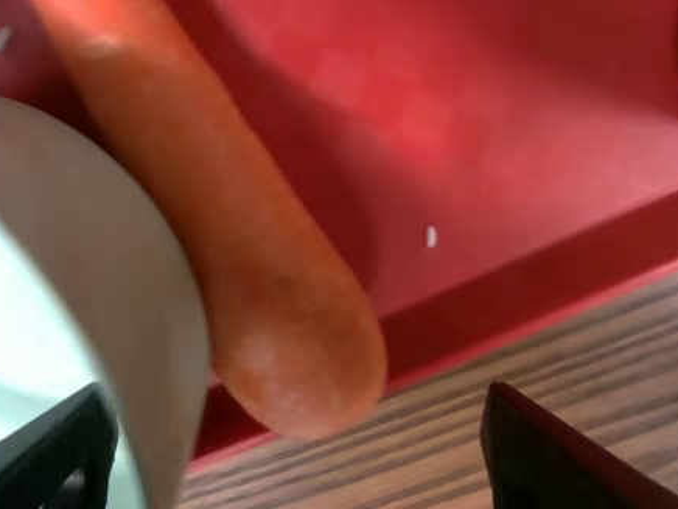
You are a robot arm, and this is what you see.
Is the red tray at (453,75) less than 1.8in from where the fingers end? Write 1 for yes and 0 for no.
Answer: 0
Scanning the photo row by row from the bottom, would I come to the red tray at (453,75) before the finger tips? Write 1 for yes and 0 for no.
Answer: 0
